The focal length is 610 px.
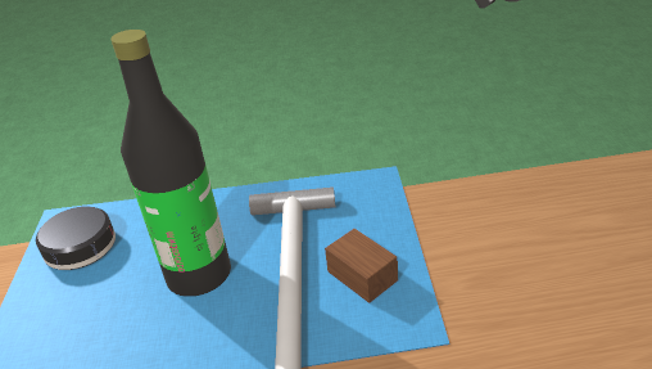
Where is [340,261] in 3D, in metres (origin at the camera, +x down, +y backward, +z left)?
(0.085, -0.689, -0.017)

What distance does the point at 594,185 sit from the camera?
0.805 m

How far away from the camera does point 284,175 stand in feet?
7.758

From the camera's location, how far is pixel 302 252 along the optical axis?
0.758 metres

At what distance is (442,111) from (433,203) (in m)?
1.889

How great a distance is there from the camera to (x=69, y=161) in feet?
8.455

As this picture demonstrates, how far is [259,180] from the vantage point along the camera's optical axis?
2.353 m

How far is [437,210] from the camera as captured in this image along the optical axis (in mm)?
797

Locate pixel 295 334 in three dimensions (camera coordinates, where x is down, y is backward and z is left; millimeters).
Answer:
(151, -632, 30)

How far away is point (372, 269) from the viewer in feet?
2.195

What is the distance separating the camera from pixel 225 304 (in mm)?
705

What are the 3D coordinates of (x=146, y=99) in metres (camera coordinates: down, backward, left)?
(-0.080, -0.590, 0.167)

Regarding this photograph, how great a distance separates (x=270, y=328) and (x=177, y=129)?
0.232 m

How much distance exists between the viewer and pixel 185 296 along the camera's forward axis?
2.364 feet
